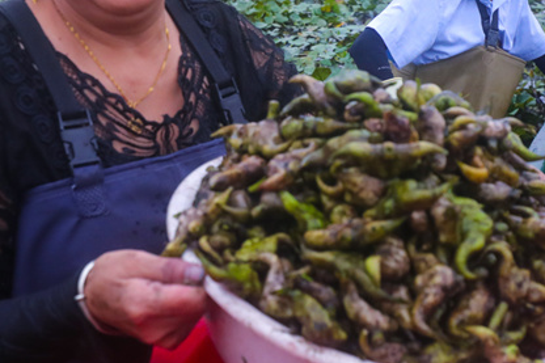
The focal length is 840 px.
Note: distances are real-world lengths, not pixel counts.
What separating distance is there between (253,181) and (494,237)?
1.15 ft

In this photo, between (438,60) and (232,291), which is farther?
(438,60)

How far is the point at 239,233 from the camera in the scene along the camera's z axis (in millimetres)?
1197

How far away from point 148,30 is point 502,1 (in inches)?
92.8

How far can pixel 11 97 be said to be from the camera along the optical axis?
146 centimetres

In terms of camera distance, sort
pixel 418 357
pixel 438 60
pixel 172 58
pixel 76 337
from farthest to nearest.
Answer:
1. pixel 438 60
2. pixel 172 58
3. pixel 76 337
4. pixel 418 357

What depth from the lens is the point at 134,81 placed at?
162cm

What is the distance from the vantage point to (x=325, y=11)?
584cm

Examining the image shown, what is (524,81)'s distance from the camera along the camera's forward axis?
174 inches

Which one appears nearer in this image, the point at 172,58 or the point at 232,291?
the point at 232,291

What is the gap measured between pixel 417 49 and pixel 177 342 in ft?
8.04

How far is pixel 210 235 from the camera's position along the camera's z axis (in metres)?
1.19

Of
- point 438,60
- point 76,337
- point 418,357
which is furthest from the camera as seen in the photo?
point 438,60

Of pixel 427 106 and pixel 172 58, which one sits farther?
pixel 172 58

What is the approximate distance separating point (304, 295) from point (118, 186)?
0.54 metres

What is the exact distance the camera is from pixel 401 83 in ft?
4.39

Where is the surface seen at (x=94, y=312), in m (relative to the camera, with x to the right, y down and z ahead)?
(-0.25, 0.18, 1.20)

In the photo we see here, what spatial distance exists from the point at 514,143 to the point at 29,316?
0.76m

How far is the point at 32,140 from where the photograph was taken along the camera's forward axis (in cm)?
147

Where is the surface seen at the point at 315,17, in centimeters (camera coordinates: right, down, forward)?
(30, -114, 575)

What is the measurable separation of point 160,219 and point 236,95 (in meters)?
0.33

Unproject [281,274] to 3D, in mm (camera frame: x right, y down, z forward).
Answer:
(11, 119, 1104)

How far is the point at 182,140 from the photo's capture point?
5.40 ft
